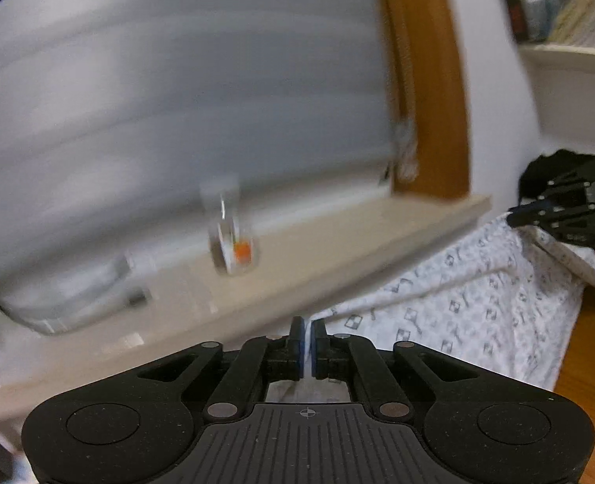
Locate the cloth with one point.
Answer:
[478, 298]

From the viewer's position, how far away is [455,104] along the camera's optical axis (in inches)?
14.01

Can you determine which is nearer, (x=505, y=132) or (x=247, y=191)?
(x=247, y=191)

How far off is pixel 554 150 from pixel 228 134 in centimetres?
95.9

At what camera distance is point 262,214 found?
376mm

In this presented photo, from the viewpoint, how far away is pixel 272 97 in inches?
12.47

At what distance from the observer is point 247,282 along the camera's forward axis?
269 mm

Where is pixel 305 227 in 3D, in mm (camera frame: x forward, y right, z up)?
(384, 11, 19)

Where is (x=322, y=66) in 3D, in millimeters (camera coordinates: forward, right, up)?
(335, 31, 226)

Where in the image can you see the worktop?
[592, 337]

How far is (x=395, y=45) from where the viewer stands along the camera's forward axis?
359 mm

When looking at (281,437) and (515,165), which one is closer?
(281,437)

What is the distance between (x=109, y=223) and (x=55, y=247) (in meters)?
0.070

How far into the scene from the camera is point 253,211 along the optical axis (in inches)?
14.45

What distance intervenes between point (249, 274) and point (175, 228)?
10.8 centimetres

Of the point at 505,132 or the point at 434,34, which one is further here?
the point at 505,132

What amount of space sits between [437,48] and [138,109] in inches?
15.29

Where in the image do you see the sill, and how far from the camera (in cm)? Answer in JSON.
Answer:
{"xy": [341, 259], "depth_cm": 29.0}

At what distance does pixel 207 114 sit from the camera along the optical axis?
0.288 metres

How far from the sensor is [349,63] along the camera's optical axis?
351 mm
